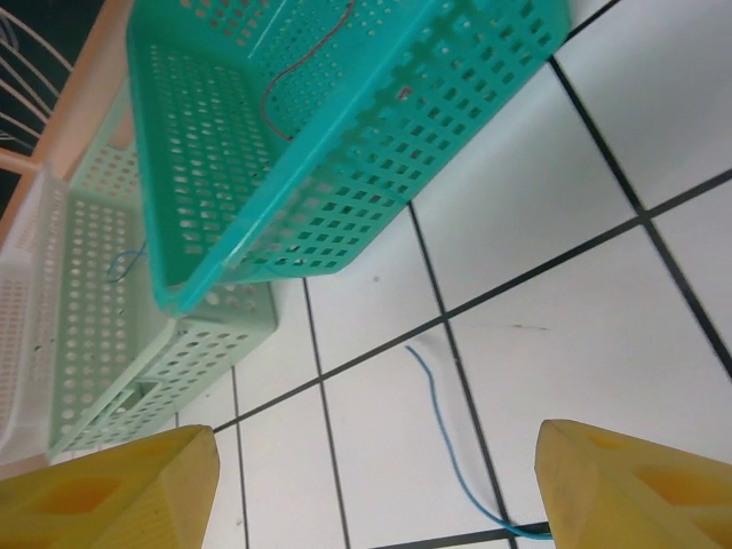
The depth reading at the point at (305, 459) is 28.4 cm.
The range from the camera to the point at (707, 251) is 16.1 cm.
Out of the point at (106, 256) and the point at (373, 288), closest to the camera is the point at (373, 288).
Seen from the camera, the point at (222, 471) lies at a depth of 34.6 cm.
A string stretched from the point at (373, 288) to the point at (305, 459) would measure 11.6 cm.
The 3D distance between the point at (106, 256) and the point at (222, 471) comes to 32.8 cm.
